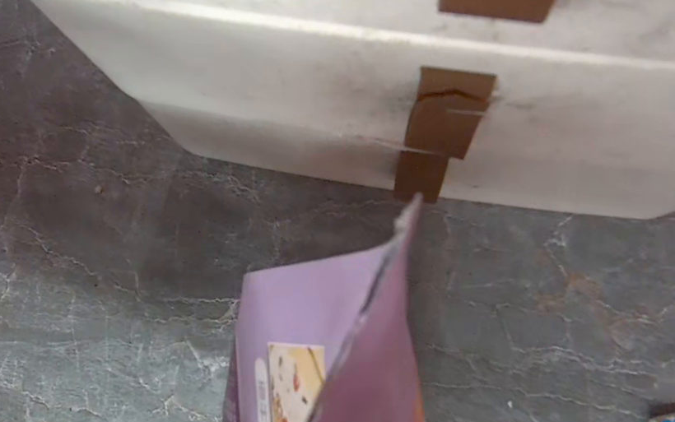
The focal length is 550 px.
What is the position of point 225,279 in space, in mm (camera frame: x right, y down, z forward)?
(-60, 34, 289)

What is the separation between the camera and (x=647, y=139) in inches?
7.19

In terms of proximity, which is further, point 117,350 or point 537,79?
point 117,350

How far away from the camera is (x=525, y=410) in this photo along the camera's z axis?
0.272 metres

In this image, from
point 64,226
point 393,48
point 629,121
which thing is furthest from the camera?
point 64,226

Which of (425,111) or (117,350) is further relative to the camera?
(117,350)

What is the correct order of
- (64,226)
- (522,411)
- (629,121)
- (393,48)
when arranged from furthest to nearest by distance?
1. (64,226)
2. (522,411)
3. (629,121)
4. (393,48)

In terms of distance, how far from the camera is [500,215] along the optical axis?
290 mm

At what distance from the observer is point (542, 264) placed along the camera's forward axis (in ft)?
0.935

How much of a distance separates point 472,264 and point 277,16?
17.7cm

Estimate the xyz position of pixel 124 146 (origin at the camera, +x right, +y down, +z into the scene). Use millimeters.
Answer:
(-118, -32, 305)

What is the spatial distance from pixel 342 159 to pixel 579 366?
151 mm

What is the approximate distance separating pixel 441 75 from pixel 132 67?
0.105 meters

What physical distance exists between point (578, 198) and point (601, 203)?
13 millimetres

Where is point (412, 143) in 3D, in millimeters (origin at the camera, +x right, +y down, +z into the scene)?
(24, -19, 185)

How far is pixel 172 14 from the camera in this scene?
15.2 centimetres

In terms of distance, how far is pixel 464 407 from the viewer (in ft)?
0.895

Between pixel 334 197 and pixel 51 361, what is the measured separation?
6.80 inches

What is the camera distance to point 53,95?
1.025ft

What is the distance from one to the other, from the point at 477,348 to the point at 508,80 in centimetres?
15.7

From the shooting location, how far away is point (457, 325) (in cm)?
28.1

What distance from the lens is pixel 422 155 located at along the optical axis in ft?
0.751

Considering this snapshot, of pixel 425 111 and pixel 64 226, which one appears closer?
pixel 425 111
